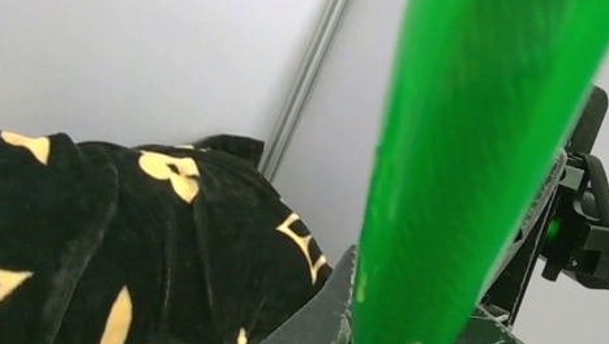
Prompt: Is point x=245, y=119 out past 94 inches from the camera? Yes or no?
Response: no

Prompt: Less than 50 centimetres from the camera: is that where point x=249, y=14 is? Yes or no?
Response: no

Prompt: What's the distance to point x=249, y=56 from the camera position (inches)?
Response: 39.0 inches or so.

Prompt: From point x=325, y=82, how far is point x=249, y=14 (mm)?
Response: Straight line: 206 millimetres.

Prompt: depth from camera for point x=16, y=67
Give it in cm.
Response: Around 72.5 centimetres.

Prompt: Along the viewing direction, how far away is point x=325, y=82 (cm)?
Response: The camera is 108.9 centimetres from point x=325, y=82.

